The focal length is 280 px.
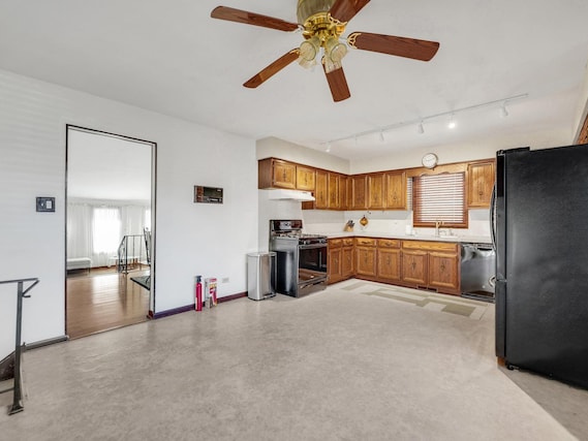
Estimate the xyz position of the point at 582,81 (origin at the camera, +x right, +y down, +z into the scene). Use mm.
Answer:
(2872, -1391, 2856)

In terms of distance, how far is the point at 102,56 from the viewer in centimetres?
242

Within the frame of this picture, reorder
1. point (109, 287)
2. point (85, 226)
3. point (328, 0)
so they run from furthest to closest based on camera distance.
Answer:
point (85, 226)
point (109, 287)
point (328, 0)

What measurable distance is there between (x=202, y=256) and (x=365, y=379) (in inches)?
111

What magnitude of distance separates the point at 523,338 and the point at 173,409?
112 inches

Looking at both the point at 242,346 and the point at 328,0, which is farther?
the point at 242,346

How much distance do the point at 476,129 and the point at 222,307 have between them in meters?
4.78

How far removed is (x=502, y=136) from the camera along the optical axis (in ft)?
15.7

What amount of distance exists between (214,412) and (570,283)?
2.84 meters

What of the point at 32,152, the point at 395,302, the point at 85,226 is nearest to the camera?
the point at 32,152

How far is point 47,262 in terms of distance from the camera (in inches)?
112

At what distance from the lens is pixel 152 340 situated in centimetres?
302

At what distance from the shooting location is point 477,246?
15.3 ft

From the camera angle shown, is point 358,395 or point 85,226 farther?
point 85,226

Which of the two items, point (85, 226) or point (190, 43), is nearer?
point (190, 43)

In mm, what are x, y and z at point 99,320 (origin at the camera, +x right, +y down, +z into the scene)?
(-2491, 1284, 3556)

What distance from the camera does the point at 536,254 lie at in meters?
2.38

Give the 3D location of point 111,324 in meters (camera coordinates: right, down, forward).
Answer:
(-2.27, 1.29, 3.44)

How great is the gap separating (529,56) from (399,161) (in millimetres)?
3488

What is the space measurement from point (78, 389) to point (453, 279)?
5172 millimetres

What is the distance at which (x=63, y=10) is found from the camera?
188cm

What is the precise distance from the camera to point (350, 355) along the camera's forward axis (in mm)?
2693

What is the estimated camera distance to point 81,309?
4.00 m
